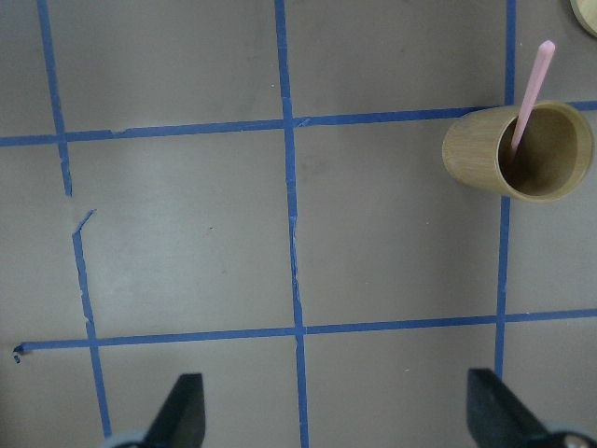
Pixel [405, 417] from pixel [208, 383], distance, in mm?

Roughly 247 mm.

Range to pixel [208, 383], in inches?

Roughly 20.7 in.

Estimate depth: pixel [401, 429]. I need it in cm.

Roughly 54.0 cm.

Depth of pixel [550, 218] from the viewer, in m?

Roughly 0.487 m.

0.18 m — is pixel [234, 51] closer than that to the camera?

No.

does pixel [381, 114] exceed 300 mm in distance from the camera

Yes.

